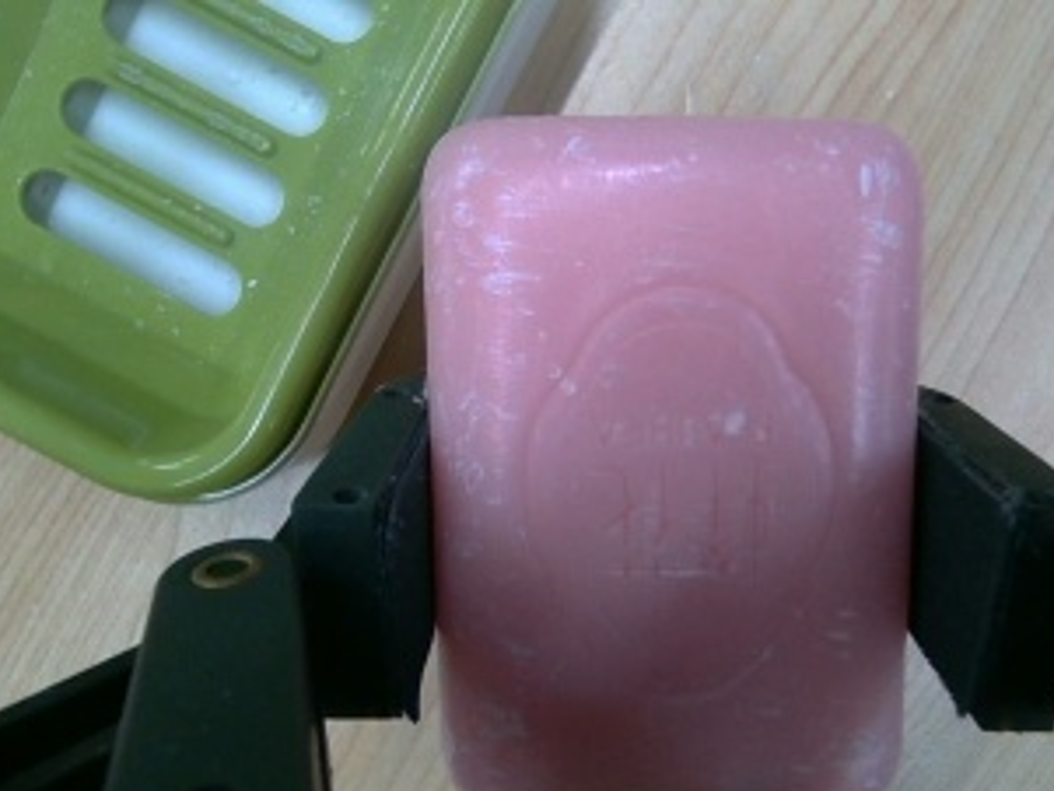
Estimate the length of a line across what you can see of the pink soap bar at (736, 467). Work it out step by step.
True size ≈ 4.5 cm
Edge pixels: (435, 467), (912, 467)
Size in pixels = 912 - 435 = 477 px
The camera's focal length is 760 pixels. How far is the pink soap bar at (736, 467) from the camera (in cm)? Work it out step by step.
Depth = focal length × true size / size in pixels = 760 × 4.5 / 477 = 7.2 cm
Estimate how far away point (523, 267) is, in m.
0.07
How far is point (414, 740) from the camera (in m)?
0.15
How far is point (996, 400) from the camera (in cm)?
14.2
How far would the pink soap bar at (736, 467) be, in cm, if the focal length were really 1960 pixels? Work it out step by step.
Depth = focal length × true size / size in pixels = 1960 × 4.5 / 477 = 18.5 cm
